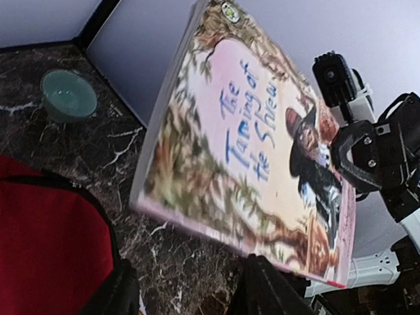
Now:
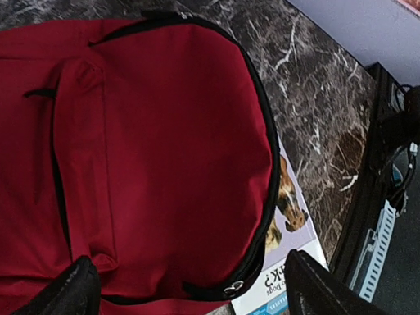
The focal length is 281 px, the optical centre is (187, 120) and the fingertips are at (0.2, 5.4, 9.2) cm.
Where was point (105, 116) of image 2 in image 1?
out of view
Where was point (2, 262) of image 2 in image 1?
out of view
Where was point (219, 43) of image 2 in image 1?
[95, 218]
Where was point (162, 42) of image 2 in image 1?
[51, 200]
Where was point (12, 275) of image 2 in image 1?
out of view
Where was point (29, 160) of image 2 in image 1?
out of view
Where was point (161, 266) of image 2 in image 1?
out of view
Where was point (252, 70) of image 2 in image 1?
[114, 248]
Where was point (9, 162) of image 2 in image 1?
out of view
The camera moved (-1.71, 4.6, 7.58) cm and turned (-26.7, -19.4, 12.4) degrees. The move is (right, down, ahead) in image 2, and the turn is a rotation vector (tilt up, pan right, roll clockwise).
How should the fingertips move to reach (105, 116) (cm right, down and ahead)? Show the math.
In image 1: out of view, so can't triangulate
Depth by eye ≈ 30.2 cm
Right of the camera ≈ -9.0 cm
Down from the camera ≈ -0.5 cm
Offset = (right, down, depth) − fingertips = (-9.0, -0.5, 30.2) − (0.2, 5.4, 9.2) = (-9.2, -5.9, 21.0) cm
Would closing now pinch that exact spot? no
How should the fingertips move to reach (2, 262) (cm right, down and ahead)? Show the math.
In image 1: out of view, so can't triangulate
Depth by eye ≈ 19.7 cm
Right of the camera ≈ -17.0 cm
Down from the camera ≈ 13.0 cm
Offset = (right, down, depth) − fingertips = (-17.0, 13.0, 19.7) − (0.2, 5.4, 9.2) = (-17.2, 7.6, 10.5) cm
Would closing now pinch that exact spot? no
